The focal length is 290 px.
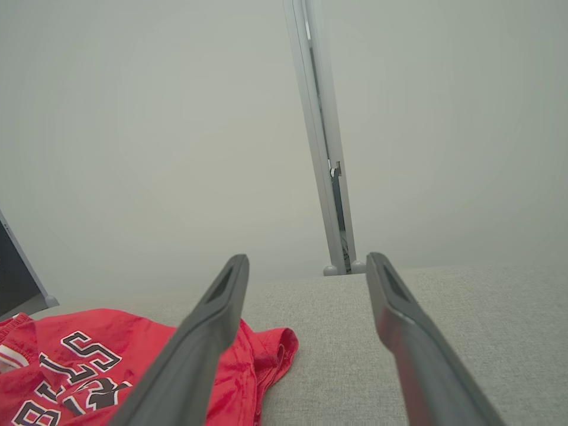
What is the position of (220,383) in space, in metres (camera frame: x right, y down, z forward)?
(-0.054, 0.146, 0.241)

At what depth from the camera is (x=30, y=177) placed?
33.30 inches

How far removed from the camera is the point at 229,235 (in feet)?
2.544

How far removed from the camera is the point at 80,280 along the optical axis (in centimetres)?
93.0

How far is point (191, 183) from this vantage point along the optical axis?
0.755m

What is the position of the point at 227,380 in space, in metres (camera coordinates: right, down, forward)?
(-0.049, 0.145, 0.243)

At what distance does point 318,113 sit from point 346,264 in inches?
14.95

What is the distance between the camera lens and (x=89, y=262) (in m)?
0.899

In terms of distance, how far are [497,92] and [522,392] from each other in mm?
578

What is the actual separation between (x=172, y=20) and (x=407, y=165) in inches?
23.32

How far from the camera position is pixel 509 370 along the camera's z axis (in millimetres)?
220

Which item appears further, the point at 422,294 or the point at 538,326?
the point at 422,294

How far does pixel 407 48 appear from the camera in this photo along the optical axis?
579 millimetres

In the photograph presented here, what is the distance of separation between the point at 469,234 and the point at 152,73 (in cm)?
81.5

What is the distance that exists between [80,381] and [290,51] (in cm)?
65.0

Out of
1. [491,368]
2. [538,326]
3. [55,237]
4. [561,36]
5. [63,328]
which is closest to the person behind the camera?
[491,368]

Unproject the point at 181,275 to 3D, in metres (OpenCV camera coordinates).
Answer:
(-0.295, 0.181, 0.844)

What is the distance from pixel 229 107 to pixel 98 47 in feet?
1.064

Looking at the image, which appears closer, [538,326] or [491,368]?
[491,368]

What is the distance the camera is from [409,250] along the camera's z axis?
69.5 centimetres

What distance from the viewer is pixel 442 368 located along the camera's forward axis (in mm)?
60

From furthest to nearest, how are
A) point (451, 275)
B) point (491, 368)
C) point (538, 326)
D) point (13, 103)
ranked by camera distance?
point (13, 103), point (451, 275), point (538, 326), point (491, 368)

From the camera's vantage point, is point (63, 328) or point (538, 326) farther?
point (63, 328)
